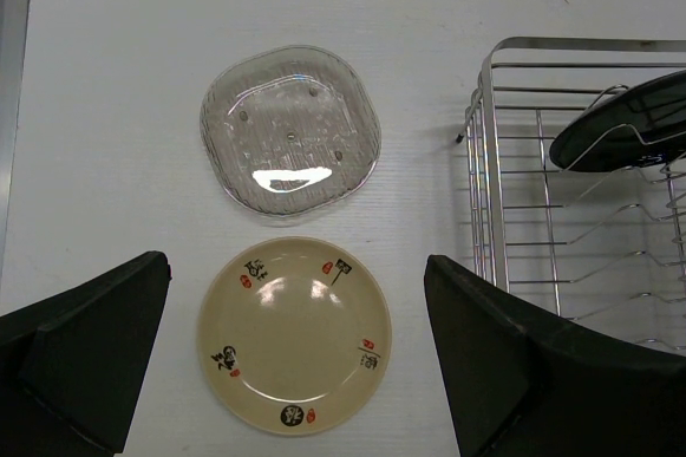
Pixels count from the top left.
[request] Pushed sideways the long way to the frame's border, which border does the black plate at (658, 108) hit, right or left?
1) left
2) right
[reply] 1
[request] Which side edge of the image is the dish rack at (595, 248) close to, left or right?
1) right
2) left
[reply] 1
